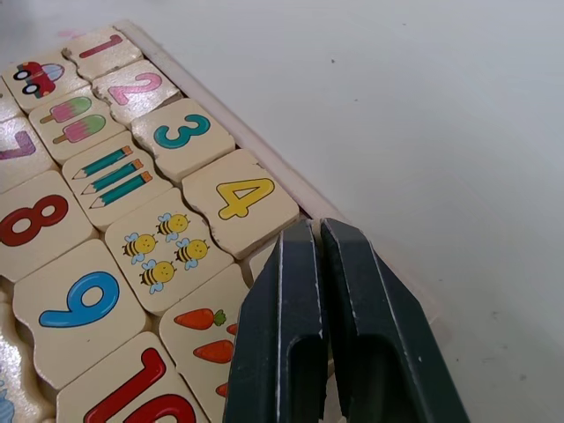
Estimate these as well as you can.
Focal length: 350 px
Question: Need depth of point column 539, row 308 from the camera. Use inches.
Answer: Estimated at 3.8 in.

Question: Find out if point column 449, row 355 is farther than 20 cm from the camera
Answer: No

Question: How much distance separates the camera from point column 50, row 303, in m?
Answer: I'd estimate 0.095 m.

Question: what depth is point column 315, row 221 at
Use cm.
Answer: I'd say 11.0 cm.

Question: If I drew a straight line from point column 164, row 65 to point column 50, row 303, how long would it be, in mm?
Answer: Just about 111 mm.

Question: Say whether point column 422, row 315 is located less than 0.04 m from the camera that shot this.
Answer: No

